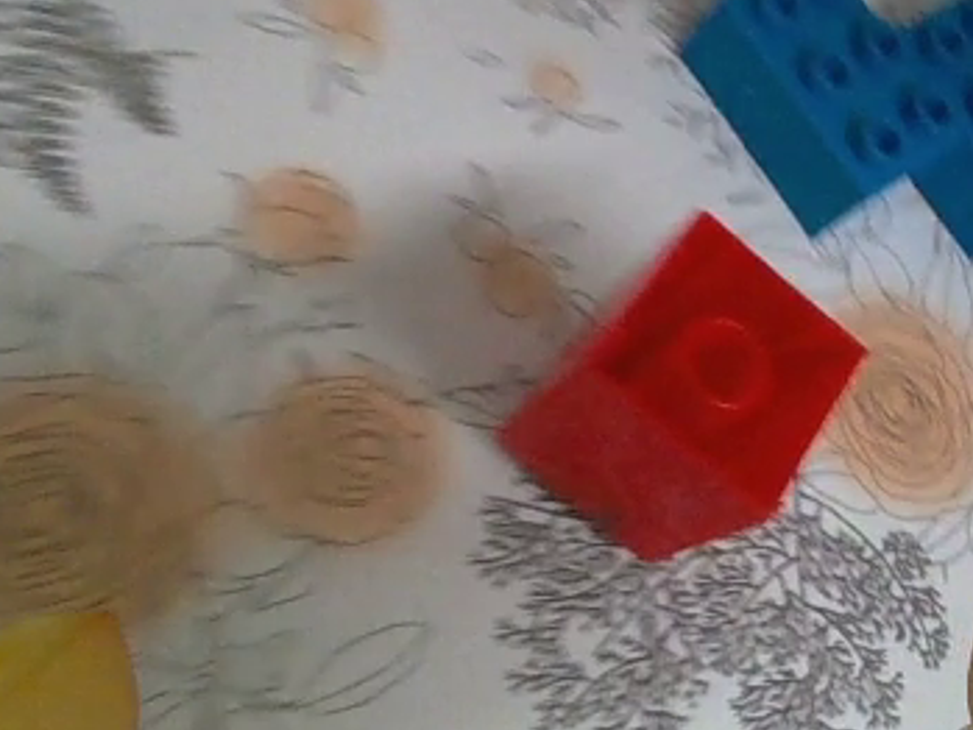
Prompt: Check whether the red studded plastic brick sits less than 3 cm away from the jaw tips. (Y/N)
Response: N

